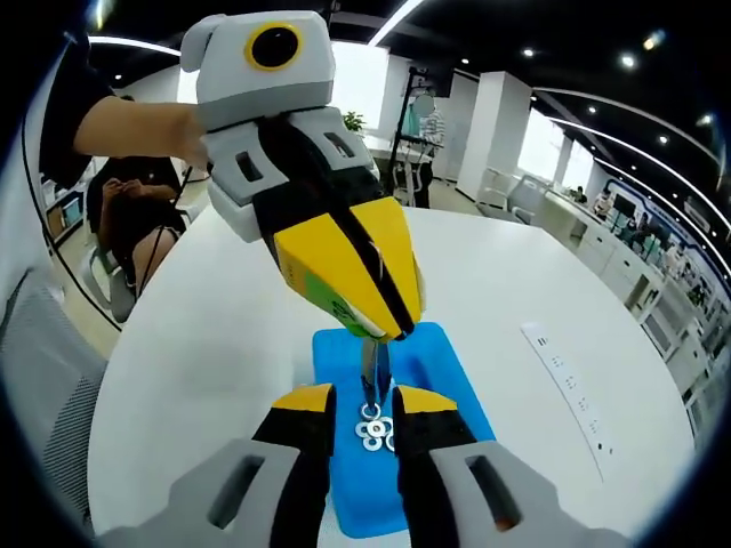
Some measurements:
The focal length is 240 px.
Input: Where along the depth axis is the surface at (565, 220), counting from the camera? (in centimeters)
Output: 235.4 cm
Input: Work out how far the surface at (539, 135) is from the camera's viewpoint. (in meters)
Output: 3.333 m
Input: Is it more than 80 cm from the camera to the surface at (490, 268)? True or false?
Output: false
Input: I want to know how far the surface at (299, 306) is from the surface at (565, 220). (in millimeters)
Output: 3534 mm
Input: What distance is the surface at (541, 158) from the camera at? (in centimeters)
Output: 360.5 cm
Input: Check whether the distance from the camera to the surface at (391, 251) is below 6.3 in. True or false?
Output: true
